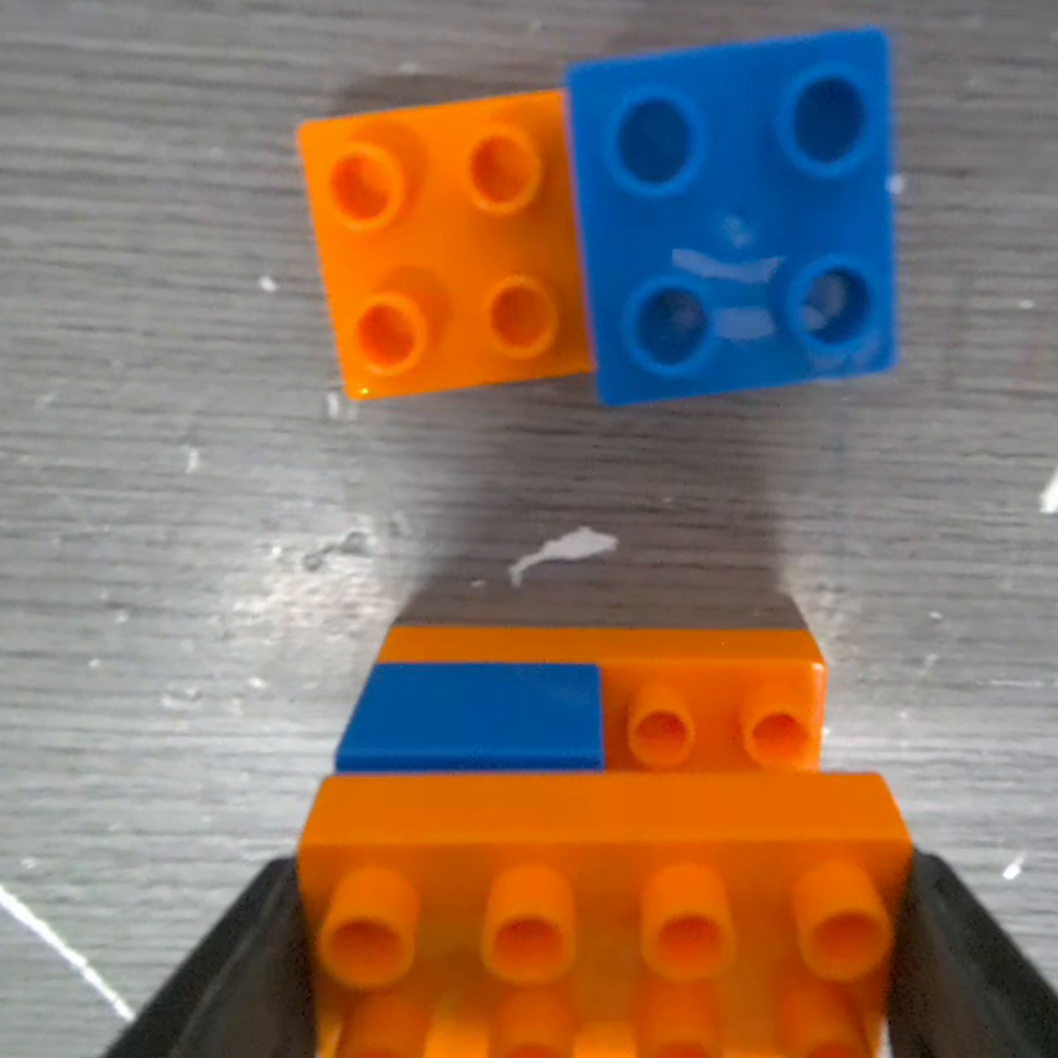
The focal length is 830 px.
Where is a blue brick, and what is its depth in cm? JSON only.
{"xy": [731, 146], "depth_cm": 7.7}
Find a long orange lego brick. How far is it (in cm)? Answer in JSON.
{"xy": [551, 924], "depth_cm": 8.0}
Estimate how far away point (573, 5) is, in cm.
10.1
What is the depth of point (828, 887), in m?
0.082
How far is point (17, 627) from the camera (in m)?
0.119
